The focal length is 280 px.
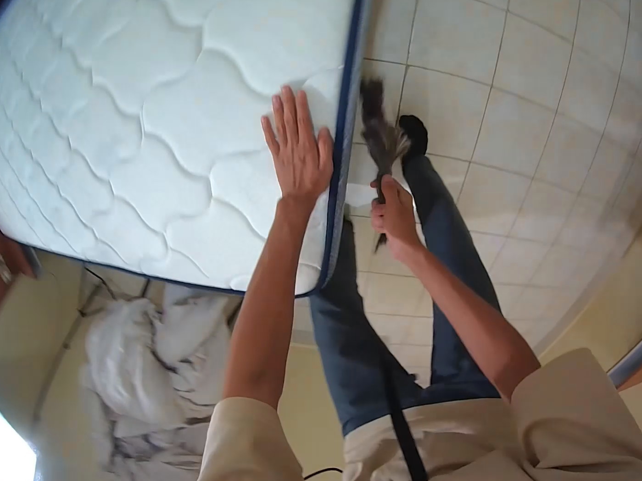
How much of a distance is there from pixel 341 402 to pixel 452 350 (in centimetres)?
23.5

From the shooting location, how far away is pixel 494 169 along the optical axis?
0.93 meters

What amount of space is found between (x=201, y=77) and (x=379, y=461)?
69.1 centimetres

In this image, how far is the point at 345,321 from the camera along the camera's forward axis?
618mm

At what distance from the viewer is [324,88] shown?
370 mm

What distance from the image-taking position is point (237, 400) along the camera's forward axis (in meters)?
0.23

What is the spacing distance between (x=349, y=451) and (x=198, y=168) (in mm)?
591

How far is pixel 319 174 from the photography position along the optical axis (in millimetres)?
413

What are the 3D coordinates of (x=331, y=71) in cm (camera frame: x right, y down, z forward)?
(0.6, -24.3, 35.4)

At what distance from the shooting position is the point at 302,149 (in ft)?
1.31

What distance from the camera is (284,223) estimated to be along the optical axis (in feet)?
1.32

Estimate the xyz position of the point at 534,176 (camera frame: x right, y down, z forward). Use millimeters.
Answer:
(885, -286, 917)

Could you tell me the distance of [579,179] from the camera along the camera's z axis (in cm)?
85.0

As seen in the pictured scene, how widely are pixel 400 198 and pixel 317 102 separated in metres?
0.20

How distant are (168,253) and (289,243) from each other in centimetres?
42.9

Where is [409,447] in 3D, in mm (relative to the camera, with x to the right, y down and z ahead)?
(117, 302, 313)

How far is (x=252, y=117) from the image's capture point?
406 millimetres
